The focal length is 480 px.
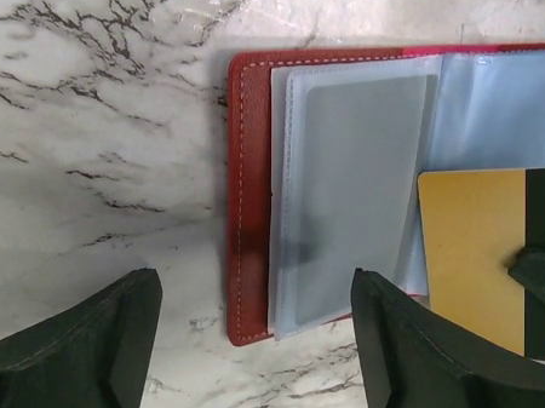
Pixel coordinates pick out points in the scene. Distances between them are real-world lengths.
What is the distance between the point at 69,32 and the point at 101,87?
0.015 meters

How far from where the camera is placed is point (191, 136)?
14.0 centimetres

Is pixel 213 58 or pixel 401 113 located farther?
pixel 401 113

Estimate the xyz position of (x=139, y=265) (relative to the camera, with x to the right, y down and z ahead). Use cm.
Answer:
(-4.2, 2.0, 15.0)

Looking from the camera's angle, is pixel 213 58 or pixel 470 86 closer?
pixel 213 58

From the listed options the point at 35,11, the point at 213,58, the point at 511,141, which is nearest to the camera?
the point at 35,11

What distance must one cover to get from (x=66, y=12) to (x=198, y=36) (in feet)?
0.108

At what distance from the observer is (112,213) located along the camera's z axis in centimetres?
13.9

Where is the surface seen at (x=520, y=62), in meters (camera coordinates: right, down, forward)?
(0.087, -0.050, 0.167)

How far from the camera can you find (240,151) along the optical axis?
14.0 cm

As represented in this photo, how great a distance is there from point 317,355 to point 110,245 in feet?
0.339

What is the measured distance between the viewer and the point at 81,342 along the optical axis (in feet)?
0.294

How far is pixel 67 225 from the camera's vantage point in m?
0.135

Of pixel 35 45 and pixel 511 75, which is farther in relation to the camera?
pixel 511 75

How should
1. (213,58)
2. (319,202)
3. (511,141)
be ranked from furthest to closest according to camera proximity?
(511,141)
(319,202)
(213,58)

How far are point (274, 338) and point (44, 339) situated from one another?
0.324 ft

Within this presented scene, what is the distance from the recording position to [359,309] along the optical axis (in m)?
0.138

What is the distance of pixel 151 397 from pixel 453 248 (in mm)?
125

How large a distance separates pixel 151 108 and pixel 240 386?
0.384 ft

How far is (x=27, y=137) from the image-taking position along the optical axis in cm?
12.2

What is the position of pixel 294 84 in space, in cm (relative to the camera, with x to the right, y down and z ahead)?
(0.6, -3.4, 13.6)

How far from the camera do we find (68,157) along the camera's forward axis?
128mm

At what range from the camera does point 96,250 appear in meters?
0.142
